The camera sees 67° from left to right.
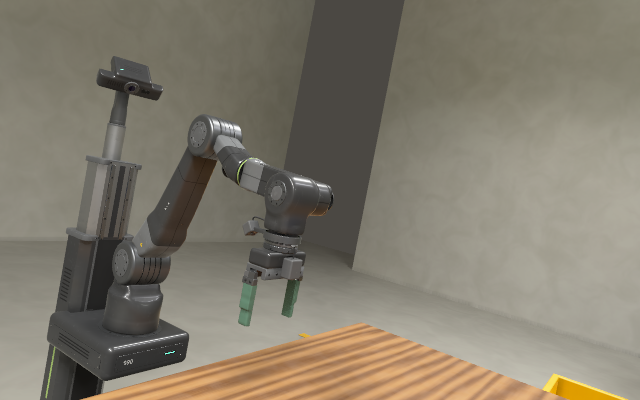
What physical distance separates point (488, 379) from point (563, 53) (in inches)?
229.98

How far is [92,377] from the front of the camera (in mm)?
1441

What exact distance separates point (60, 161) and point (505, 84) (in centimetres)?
568.9

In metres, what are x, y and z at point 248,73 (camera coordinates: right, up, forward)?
(-1.147, 2.030, 7.701)

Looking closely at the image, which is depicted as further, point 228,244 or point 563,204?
point 228,244

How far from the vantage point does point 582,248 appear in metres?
5.820

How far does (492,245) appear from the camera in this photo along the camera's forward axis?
641.3 centimetres

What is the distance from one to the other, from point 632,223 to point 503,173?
1.574m

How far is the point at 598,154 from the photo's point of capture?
5.801 m

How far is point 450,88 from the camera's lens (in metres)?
6.906

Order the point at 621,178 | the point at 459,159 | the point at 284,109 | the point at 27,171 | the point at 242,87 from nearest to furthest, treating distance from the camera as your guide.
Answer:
the point at 27,171 → the point at 621,178 → the point at 459,159 → the point at 242,87 → the point at 284,109

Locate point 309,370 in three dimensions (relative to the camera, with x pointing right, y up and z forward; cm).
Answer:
(-2.8, -44.7, 125.9)

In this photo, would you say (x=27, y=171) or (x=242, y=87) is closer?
(x=27, y=171)

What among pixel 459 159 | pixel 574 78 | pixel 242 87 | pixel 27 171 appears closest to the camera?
pixel 27 171

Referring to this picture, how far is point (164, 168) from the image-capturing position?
6.721 m

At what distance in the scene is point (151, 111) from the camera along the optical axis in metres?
6.394

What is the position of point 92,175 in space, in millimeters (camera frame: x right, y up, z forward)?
(-649, 70, 1370)

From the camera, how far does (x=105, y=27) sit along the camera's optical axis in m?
5.693

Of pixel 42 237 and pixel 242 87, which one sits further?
pixel 242 87

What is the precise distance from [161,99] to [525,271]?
17.396 feet

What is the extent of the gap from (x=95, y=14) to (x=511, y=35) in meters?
5.272

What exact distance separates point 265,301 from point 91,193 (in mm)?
3566

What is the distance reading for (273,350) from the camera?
1352 millimetres
